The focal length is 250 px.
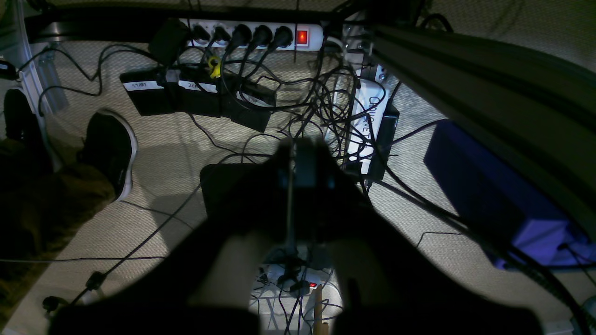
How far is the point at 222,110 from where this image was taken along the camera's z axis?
670mm

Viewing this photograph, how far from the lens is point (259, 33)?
21.30 inches

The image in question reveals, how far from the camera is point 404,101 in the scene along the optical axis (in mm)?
695

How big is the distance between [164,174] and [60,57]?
39.7cm

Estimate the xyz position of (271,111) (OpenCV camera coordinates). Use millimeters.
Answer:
(-84, -154, 668)

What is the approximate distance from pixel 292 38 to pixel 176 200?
67.2 cm

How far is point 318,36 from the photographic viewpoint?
21.45 inches

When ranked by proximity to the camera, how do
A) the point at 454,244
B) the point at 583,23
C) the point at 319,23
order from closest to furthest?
the point at 319,23 < the point at 583,23 < the point at 454,244

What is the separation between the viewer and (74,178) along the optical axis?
659 mm

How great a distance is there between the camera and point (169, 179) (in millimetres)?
840

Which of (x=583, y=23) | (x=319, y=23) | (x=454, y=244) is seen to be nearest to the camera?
(x=319, y=23)

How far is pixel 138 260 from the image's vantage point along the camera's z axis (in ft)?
3.564

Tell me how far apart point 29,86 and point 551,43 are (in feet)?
4.504

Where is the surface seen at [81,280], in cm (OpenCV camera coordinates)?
(-104.3, 52.1, 117.4)

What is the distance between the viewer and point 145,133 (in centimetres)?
75.0

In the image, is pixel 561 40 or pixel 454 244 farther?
pixel 454 244

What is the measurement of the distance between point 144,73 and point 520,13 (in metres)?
0.953

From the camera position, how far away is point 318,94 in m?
0.644

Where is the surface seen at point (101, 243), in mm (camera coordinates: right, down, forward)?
(-851, 310, 1057)

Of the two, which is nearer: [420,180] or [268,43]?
[268,43]

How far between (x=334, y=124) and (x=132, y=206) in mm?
788

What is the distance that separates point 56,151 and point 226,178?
0.560 m

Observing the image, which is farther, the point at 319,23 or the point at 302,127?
the point at 302,127
